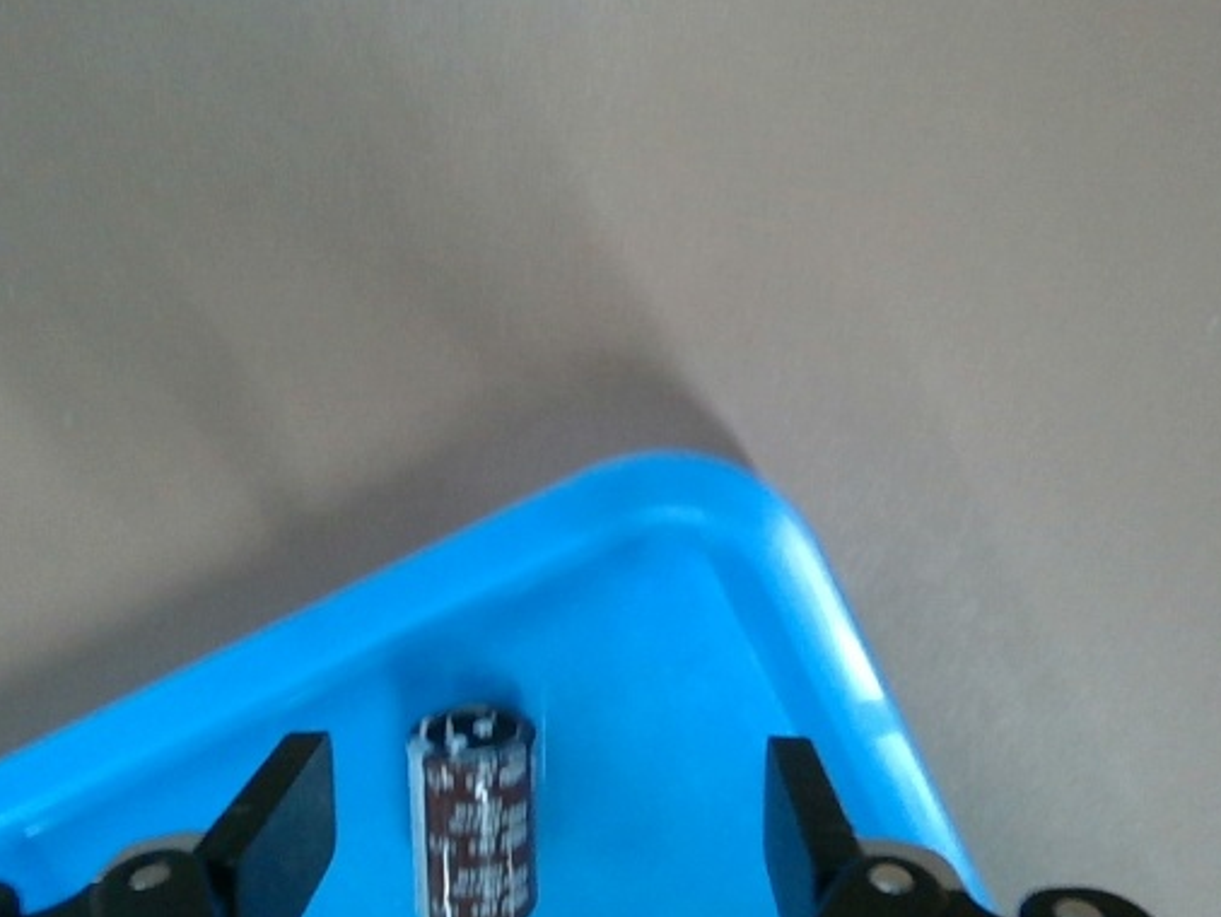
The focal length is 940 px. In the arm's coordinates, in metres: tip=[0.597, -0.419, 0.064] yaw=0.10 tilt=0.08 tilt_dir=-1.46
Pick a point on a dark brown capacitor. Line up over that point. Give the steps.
Dark brown capacitor: pixel (474, 819)
Where the gripper would land: (563, 658)
Error right in the picture: about -0.020 m
Error up in the picture: about -0.026 m
Picture right, in the arm's axes = (cos(yaw), sin(yaw)) = (cos(0.10), sin(0.10)) = (0.995, 0.100)
Picture up, in the arm's axes = (-sin(yaw), cos(yaw)) = (-0.100, 0.995)
Move = error right * picture right + error up * picture up = -0.020 * (0.995, 0.100) + (-0.026) * (-0.100, 0.995) = (-0.017, -0.028) m
Target = tip + move = (0.597, -0.419) + (-0.017, -0.028) = (0.580, -0.447) m
Length of the move = sqrt((-0.017)^2 + (-0.028)^2) = 0.033 m
Lined up before the move (within 0.02 m)? 0.033 >= 0.02, so no
